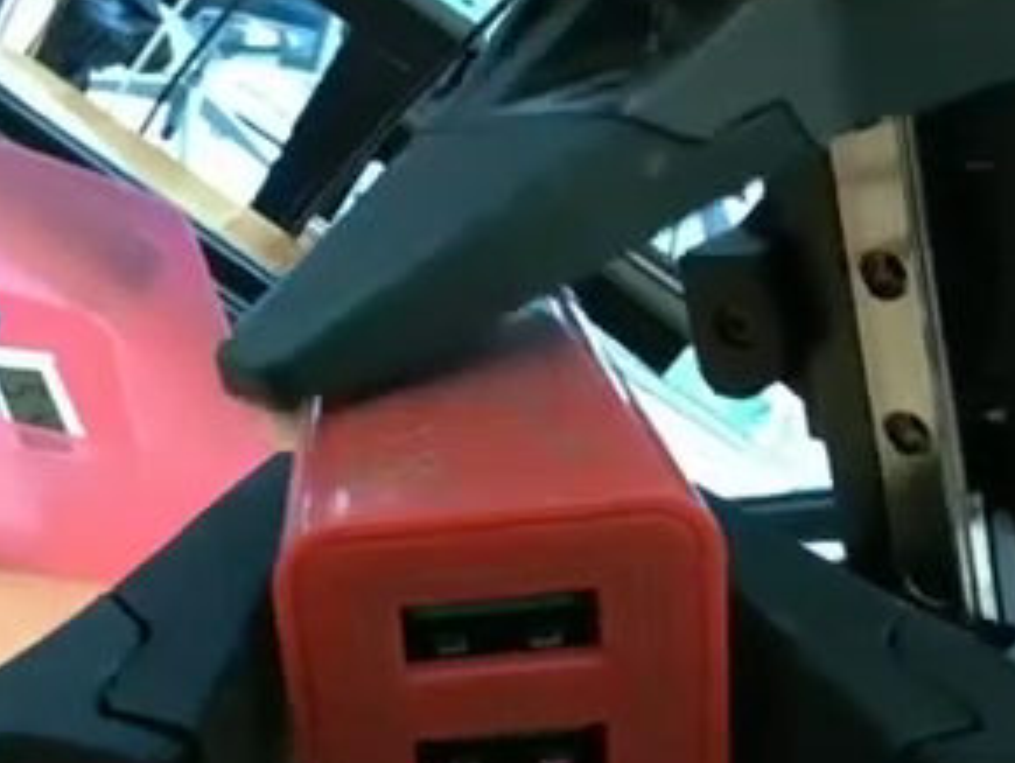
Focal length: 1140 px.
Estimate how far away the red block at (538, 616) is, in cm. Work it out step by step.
Actual span ≈ 2.7 cm
Endpoints: (281, 620), (722, 614)
Span in the image = √((722 − 281)² + (620 − 614)²) = 441 px
Distance from the camera = focal length × actual span / span in the image = 1140 × 2.7 / 441 = 7.0 cm
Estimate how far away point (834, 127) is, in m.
0.099
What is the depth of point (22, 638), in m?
0.364
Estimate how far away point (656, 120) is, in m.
0.092
